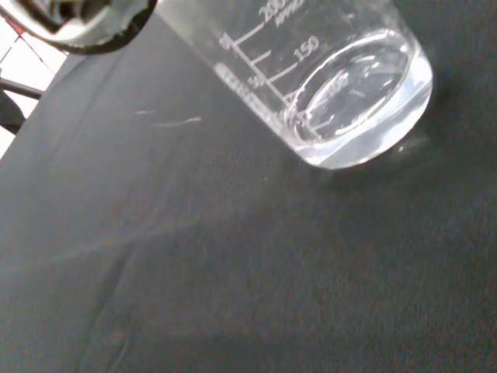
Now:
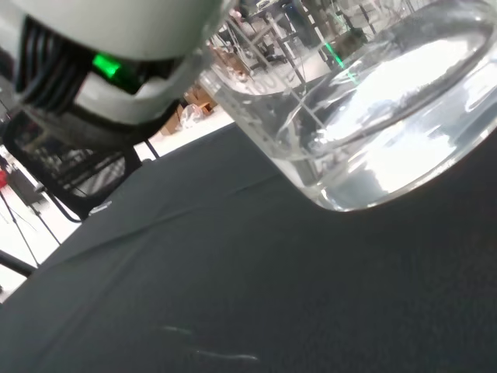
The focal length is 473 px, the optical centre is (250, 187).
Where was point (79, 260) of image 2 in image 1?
[75, 74]
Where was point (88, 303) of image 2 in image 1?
[82, 108]
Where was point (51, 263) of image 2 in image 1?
[55, 83]
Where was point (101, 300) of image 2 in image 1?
[91, 103]
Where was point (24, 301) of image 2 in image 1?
[37, 119]
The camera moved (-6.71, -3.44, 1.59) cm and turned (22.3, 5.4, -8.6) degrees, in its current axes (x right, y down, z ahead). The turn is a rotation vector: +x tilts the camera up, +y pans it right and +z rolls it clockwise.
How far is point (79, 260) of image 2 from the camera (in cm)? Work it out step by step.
Same point in image 1: (75, 74)
Lens distortion: small
With the camera's turn undone = (75, 74) rotated by (-22.3, -5.4, 8.6) degrees = (33, 231)
Shift in x = 33 - 79 = -46 px
Pixels from centre = 33 - 250 = -217 px
Depth = (focal length * move right - pixels from centre * move ahead) / shift = (473 * (-6.71) - (-217) * 1.59) / (-46) = (-3173.83 - (-345.03)) / (-46) = -2828.8 / (-46) = 61.5 cm
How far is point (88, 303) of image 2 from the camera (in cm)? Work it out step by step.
Same point in image 1: (82, 108)
Lens distortion: small
With the camera's turn undone = (82, 108) rotated by (-22.3, -5.4, 8.6) degrees = (30, 265)
Shift in x = 30 - 88 = -58 px
Pixels from centre = 30 - 250 = -220 px
Depth = (focal length * move right - pixels from centre * move ahead) / shift = (473 * (-6.71) - (-220) * 1.59) / (-58) = (-3173.83 - (-349.8)) / (-58) = -2824.03 / (-58) = 48.7 cm
